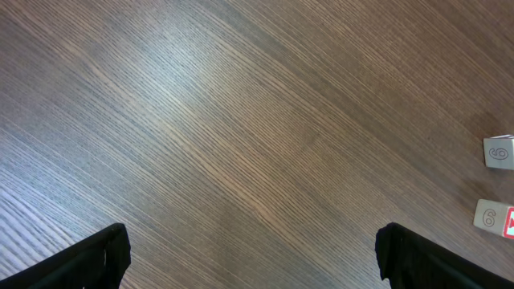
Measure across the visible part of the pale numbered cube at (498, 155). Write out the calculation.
Actual size ~ 3.2 cm
Edges: (498, 136), (498, 168)
Apparent size = 168 - 136 = 32 px
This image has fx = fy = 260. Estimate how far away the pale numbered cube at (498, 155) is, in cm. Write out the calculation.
Depth = focal length * actual size / apparent size = 260 * 3.2 / 32 = 26.0 cm
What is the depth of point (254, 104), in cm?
25.1
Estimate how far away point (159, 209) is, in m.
0.244
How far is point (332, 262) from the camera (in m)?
0.262
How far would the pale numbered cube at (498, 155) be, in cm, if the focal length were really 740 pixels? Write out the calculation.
Depth = focal length * actual size / apparent size = 740 * 3.2 / 32 = 74.0 cm
